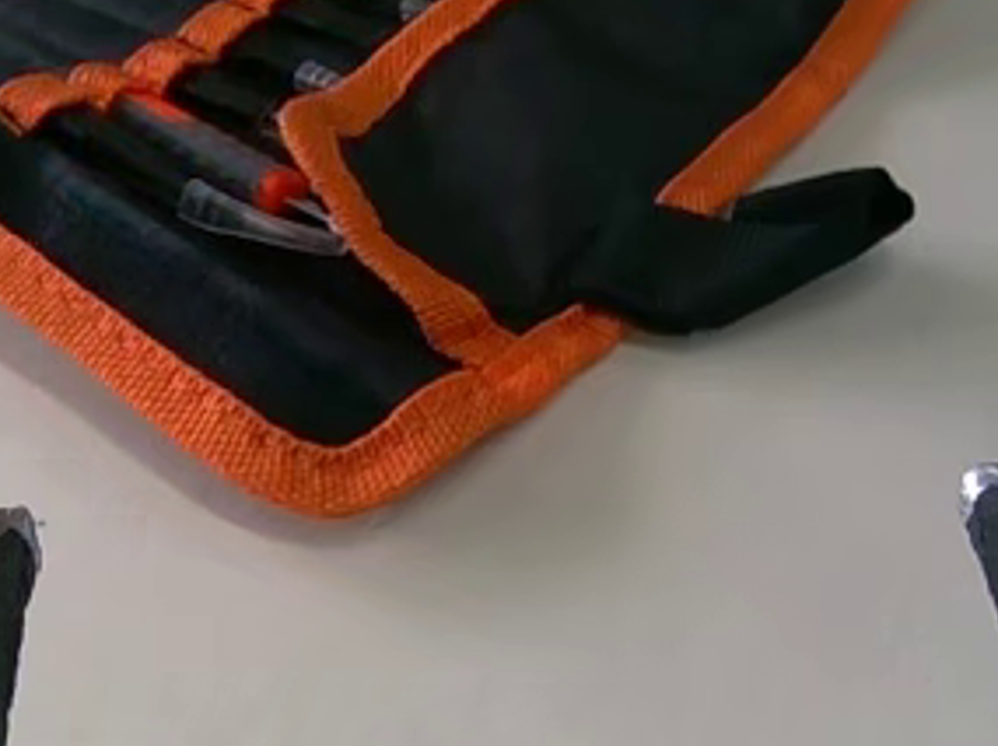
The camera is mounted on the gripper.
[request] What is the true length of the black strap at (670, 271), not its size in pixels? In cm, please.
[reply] 5.1 centimetres
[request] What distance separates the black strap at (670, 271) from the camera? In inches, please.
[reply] 7.9 inches
